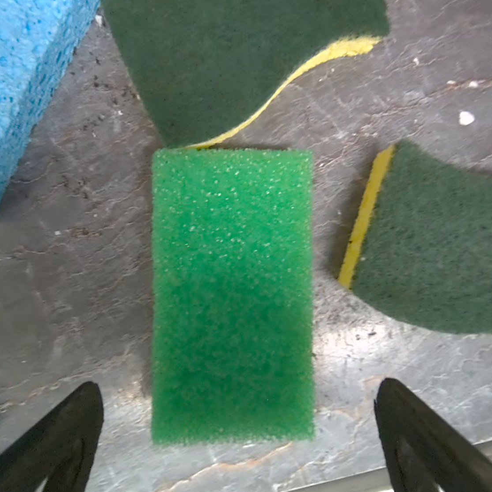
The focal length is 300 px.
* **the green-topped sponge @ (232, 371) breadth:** 6.5 cm
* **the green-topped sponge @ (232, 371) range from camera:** 12.1 cm
